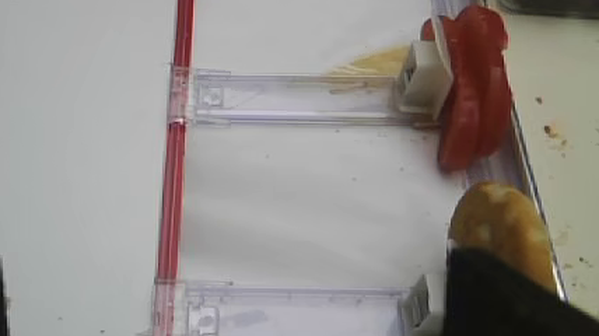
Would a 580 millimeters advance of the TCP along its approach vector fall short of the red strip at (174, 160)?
No
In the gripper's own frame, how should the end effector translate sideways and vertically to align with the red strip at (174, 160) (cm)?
The gripper should go 2.4 centimeters to the left and 7.7 centimeters down.
